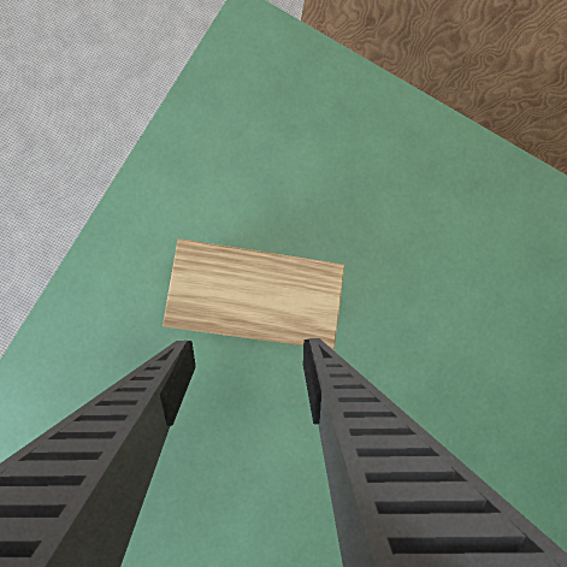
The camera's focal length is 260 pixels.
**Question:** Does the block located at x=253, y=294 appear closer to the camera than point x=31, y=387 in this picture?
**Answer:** yep

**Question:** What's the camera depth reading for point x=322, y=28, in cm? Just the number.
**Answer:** 48.8

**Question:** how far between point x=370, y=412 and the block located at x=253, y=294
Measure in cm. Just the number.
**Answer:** 10.8

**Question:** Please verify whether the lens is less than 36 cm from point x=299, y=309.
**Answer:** yep

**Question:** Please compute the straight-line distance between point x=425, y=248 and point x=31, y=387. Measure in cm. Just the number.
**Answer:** 37.4

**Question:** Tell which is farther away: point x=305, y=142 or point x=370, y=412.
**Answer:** point x=305, y=142

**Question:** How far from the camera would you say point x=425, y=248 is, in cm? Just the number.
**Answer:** 25.8

